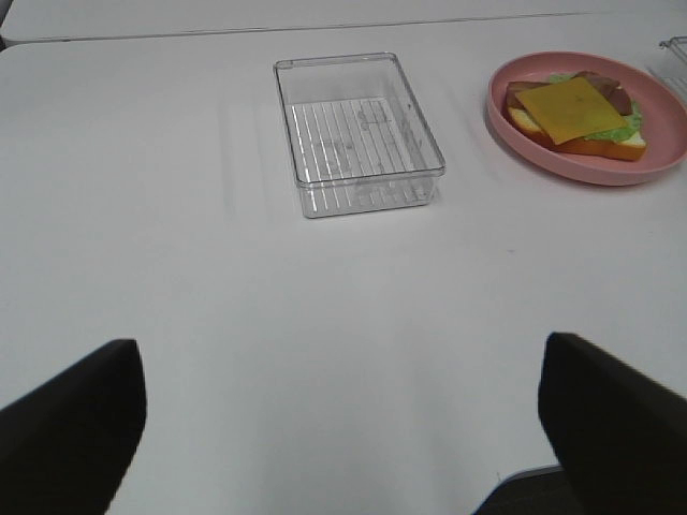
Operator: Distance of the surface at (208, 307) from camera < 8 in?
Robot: No
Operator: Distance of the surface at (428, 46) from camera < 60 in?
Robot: Yes
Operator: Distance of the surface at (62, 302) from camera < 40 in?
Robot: Yes
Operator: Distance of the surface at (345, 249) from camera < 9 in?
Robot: No
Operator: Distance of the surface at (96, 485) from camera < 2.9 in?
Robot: No
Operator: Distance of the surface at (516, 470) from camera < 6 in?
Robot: No
